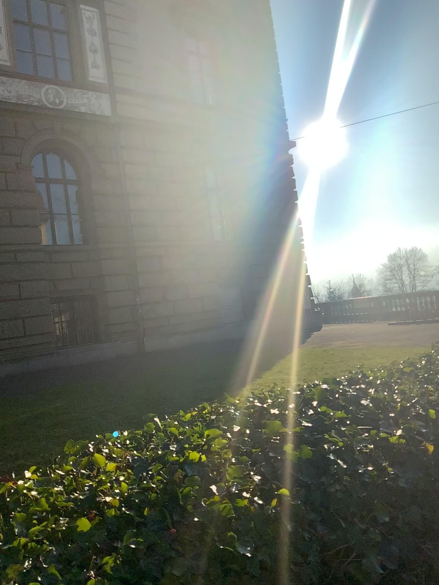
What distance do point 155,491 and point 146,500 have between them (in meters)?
0.05

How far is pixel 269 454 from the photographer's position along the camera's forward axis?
1.47 metres

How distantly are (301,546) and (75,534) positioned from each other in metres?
0.53

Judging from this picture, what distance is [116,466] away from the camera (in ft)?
4.56

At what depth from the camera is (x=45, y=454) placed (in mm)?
3848

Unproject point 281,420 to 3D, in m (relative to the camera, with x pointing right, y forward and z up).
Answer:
(0.22, 1.70, -0.47)

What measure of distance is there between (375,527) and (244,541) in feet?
1.18

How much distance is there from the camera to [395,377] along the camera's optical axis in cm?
214

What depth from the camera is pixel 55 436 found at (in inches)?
170

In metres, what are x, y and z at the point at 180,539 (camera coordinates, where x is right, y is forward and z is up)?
(-0.08, 1.06, -0.56)

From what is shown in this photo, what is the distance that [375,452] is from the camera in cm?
148

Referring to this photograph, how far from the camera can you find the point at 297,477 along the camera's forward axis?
1.36 metres

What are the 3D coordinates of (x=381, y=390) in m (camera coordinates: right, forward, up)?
(0.67, 2.00, -0.43)

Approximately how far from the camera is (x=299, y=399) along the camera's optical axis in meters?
1.94

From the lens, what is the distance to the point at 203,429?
1677 millimetres
